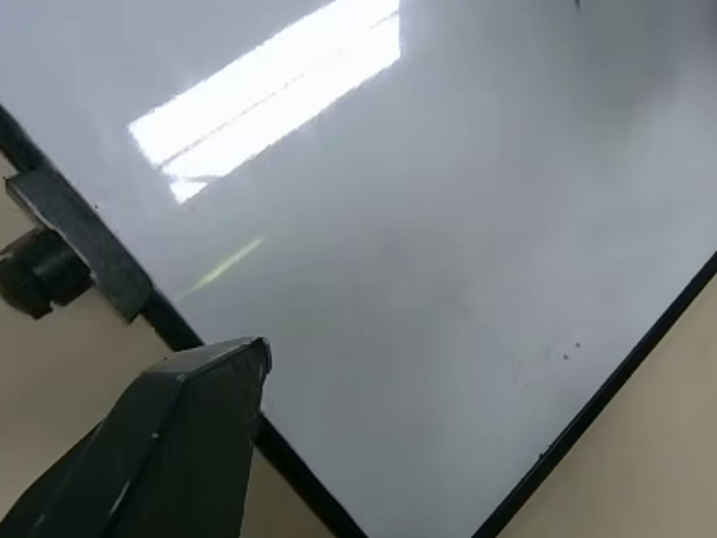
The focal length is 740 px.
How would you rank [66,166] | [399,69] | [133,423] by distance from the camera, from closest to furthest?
[133,423], [66,166], [399,69]

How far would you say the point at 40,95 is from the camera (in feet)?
0.473

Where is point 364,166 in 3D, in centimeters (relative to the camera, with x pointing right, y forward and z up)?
(0.2, 16.6, 2.3)

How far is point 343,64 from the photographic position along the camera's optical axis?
0.168 metres

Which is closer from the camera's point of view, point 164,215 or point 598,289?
point 164,215

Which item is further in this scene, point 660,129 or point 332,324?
point 660,129

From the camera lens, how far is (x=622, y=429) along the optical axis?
0.181 metres

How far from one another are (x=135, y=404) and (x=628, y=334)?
0.477 feet

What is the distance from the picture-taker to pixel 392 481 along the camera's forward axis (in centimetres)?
15.8

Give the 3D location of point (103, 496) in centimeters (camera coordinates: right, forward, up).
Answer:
(-2.2, 6.5, -1.9)

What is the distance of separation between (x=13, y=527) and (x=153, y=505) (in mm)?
11

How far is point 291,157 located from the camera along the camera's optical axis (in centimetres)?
16.1

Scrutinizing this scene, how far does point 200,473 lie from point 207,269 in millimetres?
76

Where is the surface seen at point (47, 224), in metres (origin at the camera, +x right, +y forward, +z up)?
(-0.053, 0.134, 0.008)

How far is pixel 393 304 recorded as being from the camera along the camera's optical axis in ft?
0.538

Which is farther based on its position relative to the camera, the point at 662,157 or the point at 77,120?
the point at 662,157

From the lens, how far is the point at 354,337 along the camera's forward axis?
6.27 inches

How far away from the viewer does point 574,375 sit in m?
0.179

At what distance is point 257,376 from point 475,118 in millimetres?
99

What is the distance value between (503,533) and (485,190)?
8.2 centimetres

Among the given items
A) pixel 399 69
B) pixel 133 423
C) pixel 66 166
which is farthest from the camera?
pixel 399 69

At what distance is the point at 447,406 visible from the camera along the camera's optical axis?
0.165 m
